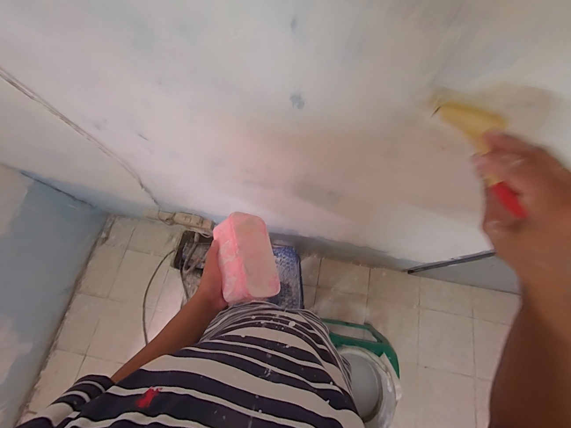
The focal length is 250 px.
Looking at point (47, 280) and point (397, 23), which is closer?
point (397, 23)

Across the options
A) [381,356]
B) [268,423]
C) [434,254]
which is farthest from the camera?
[434,254]

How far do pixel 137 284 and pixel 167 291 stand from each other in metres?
0.169

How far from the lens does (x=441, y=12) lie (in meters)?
0.234

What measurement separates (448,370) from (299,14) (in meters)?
1.656

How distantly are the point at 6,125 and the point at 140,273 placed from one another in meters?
0.863

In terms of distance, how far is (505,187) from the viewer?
21.8 centimetres

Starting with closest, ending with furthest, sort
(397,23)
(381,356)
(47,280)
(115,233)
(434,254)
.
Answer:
(397,23), (381,356), (434,254), (47,280), (115,233)

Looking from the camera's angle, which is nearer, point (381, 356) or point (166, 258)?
point (381, 356)

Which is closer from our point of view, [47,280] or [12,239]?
[12,239]

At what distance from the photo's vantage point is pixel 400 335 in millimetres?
1351

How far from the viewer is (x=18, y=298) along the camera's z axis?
1.137 m

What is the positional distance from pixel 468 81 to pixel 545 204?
7.01 inches

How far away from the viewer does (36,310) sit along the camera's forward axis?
1226mm

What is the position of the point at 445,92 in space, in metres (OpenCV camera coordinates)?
(0.198, -0.150, 0.310)

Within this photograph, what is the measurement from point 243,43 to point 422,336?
65.30 inches

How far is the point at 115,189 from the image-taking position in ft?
4.698

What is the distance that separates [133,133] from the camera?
1.883 feet

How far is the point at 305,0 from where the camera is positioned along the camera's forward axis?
9.82 inches

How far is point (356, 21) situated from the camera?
10.12 inches

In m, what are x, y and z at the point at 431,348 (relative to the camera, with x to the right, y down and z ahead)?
(0.798, 0.736, 1.374)

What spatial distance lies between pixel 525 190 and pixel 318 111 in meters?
0.279

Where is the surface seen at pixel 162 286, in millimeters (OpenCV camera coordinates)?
(-706, 416, 1436)
